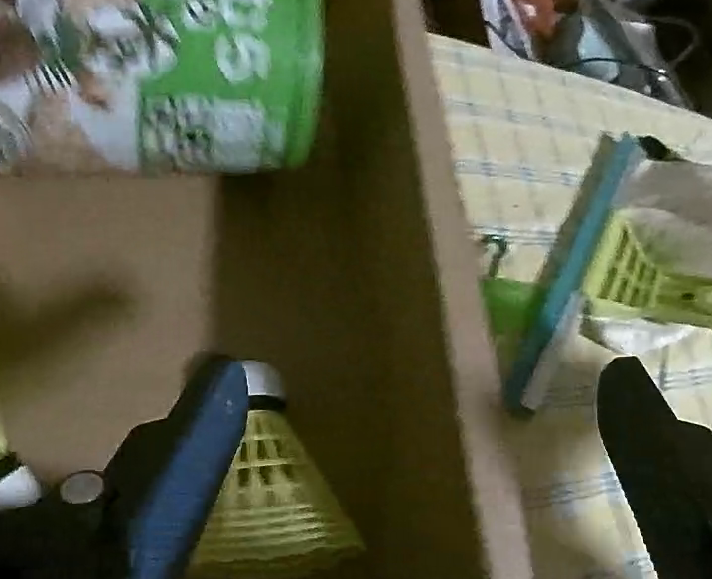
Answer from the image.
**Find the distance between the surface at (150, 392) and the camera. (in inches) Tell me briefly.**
Approximately 8.4 inches.

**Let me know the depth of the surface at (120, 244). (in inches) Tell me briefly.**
9.3 inches or so.

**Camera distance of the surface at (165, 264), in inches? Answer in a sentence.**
I'd say 9.4 inches.

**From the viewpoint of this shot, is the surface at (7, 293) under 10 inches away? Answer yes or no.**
Yes

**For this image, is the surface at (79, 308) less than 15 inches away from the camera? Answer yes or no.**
Yes

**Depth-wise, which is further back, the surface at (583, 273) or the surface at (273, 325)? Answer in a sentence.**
It's the surface at (583, 273).

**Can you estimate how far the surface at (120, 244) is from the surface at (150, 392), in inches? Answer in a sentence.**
I get 2.5 inches.

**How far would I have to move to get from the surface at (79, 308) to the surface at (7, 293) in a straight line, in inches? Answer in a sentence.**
My estimate is 1.2 inches.

